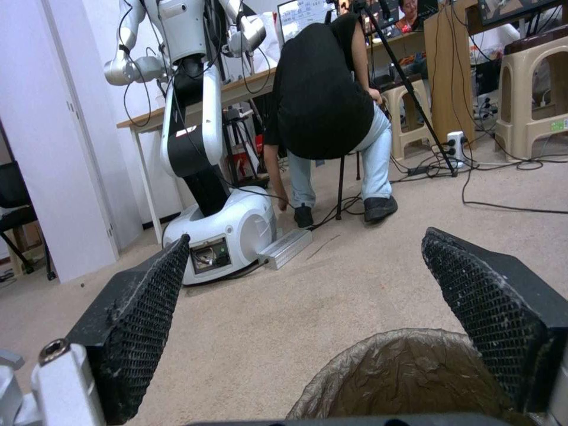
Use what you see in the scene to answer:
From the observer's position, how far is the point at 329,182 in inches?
80.75

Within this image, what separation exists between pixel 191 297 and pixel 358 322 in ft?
2.31

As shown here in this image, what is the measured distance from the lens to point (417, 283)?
0.84 meters

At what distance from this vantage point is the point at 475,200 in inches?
46.57

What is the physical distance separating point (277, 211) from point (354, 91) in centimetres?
79.3

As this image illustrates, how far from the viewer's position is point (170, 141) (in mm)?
1162

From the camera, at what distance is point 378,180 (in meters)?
1.32

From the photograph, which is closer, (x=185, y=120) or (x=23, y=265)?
(x=185, y=120)

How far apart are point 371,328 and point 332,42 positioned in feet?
3.17

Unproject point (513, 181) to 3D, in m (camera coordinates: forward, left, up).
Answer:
(1.224, -0.983, 0.111)

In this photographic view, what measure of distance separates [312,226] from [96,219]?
1.47 m

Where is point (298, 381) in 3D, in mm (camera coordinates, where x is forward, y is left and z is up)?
(662, -35, -286)

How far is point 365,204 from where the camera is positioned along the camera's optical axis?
132.6cm

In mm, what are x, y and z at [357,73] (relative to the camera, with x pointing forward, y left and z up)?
(1369, -350, 506)

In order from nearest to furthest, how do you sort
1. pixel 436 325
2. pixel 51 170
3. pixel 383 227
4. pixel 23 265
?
pixel 436 325
pixel 383 227
pixel 51 170
pixel 23 265

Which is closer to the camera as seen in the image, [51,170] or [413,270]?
[413,270]

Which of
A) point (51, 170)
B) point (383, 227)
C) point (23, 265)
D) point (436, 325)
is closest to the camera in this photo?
point (436, 325)

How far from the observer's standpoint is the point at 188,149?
1134mm

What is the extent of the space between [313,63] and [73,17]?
205.3 centimetres

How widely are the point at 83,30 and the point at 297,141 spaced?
6.786 feet

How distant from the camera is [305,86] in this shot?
1248 millimetres

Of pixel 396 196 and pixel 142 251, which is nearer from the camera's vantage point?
pixel 396 196

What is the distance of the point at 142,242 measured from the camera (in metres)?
2.18
